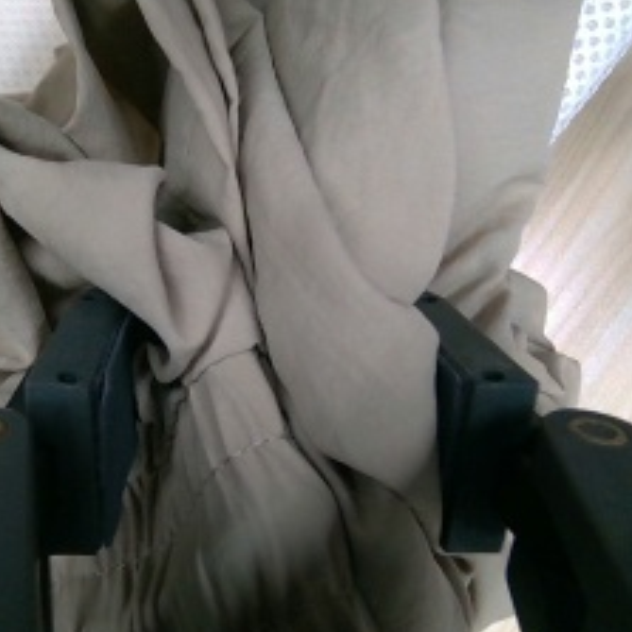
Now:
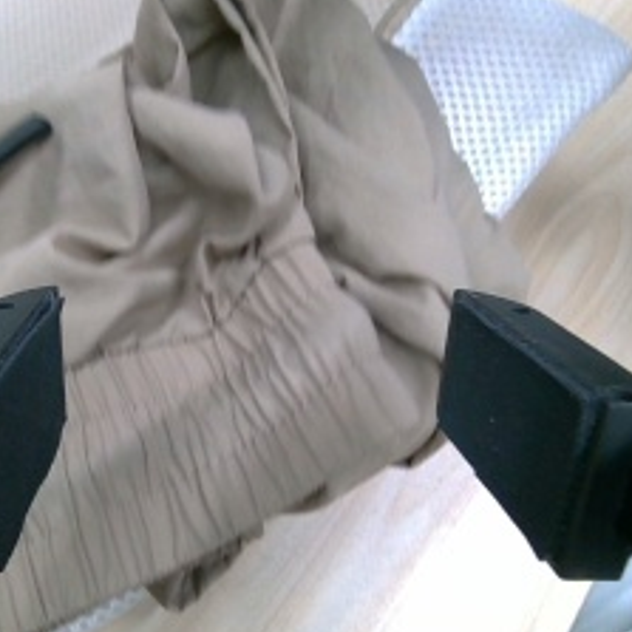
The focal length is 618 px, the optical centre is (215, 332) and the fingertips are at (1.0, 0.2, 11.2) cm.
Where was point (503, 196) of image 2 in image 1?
[578, 94]
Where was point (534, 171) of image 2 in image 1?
[622, 49]
